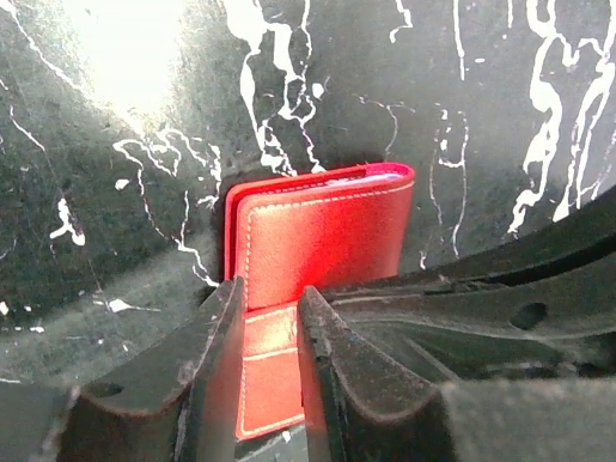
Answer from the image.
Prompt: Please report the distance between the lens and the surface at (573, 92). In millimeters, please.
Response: 261

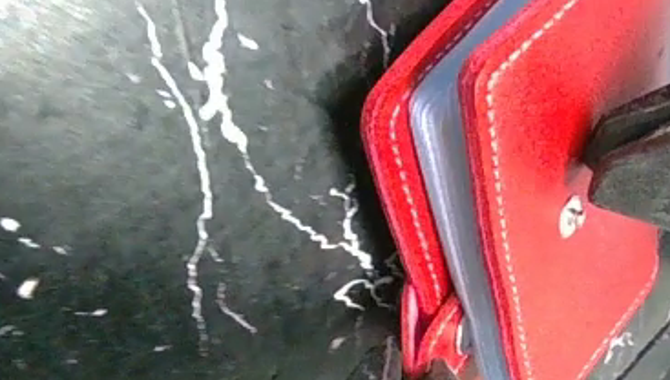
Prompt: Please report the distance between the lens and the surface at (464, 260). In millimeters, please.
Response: 142

